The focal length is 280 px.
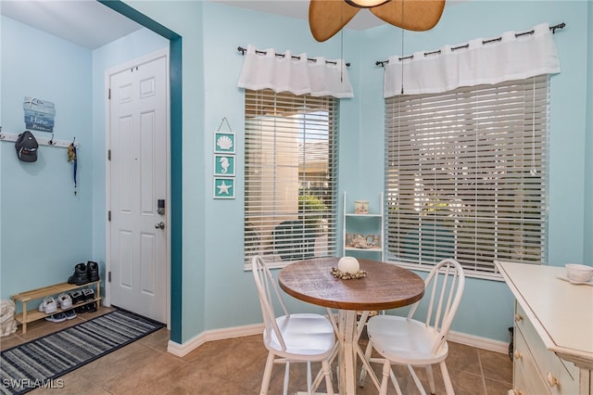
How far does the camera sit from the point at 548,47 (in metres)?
2.01

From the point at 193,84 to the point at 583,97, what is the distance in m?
2.82

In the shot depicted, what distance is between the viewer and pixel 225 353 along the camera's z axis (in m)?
2.17

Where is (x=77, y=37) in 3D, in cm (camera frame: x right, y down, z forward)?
(-219, -160, 283)

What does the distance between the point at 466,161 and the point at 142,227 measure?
2.97 metres

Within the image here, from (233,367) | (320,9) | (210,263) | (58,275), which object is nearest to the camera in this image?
(320,9)

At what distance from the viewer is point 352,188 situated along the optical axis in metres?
2.74

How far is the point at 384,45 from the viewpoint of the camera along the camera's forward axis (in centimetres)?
262

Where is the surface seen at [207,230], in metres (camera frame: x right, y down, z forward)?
(-0.74, 0.27, 2.34)

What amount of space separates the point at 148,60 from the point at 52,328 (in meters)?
2.58

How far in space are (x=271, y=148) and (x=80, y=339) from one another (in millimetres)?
2246

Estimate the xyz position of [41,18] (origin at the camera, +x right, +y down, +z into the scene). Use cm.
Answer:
(-226, -159, 251)

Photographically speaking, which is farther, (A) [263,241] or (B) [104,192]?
(B) [104,192]

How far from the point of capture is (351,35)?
2.69 meters

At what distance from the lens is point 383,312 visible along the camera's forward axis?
8.18ft

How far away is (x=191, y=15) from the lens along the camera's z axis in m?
2.17

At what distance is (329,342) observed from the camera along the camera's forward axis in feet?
4.87

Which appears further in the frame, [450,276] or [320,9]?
[450,276]

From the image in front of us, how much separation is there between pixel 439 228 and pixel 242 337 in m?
1.93

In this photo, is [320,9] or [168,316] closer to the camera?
[320,9]

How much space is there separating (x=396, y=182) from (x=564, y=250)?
1.28 m

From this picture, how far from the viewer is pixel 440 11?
1284 mm

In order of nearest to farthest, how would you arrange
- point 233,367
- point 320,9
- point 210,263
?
point 320,9 < point 233,367 < point 210,263
